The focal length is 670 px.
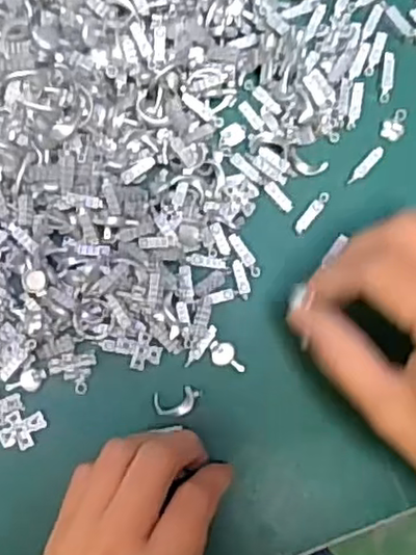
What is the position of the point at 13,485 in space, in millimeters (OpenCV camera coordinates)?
(-85, 92, 279)

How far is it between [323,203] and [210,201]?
51 millimetres

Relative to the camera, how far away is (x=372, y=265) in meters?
0.25

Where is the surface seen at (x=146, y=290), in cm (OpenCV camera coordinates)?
(-2.7, 0.6, 29.0)

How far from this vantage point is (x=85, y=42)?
28.3 centimetres

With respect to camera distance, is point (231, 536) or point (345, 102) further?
point (345, 102)

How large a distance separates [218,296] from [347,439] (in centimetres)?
8.6

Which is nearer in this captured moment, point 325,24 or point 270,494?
point 270,494

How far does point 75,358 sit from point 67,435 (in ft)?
0.12

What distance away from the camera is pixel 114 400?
290mm

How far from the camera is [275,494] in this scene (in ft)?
0.97

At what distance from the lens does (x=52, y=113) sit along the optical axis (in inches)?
10.86

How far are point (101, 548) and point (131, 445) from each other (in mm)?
43

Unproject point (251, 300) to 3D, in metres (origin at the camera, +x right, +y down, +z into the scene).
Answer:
(0.018, 0.011, 0.303)

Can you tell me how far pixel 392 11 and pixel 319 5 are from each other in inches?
1.32

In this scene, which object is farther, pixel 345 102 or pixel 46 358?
pixel 345 102

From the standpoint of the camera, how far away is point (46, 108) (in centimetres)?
27.4

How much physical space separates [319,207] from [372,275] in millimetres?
71

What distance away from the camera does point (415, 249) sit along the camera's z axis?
25.1cm

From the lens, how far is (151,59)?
0.29 meters

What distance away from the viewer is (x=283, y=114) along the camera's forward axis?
0.32 metres
